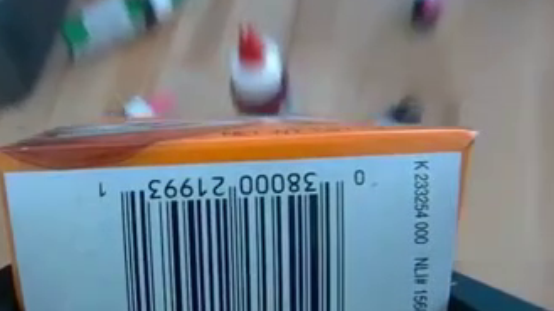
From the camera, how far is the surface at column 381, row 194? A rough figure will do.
About 3 inches.
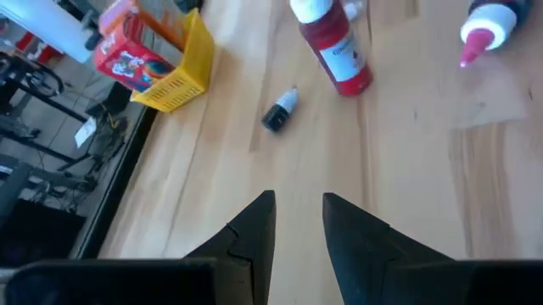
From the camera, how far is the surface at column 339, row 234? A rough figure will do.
About 3 inches.
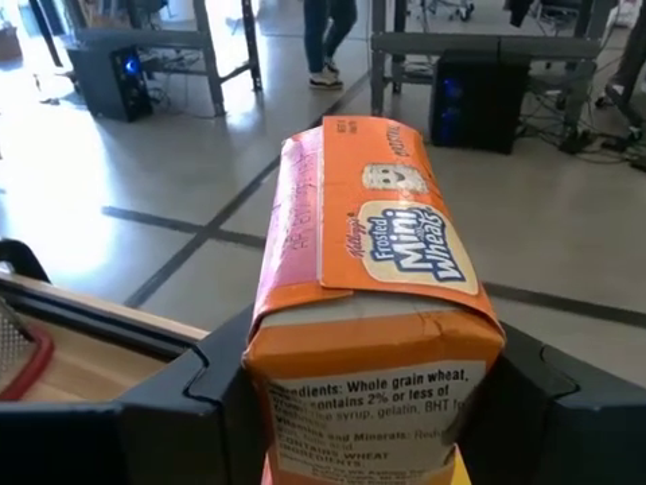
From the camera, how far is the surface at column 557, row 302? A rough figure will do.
About 62 inches.
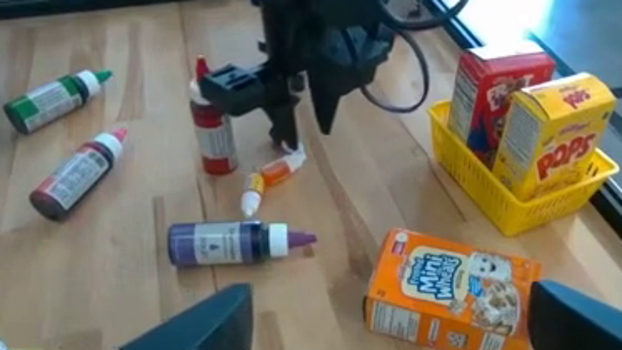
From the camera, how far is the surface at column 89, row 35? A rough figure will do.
About 30 inches.
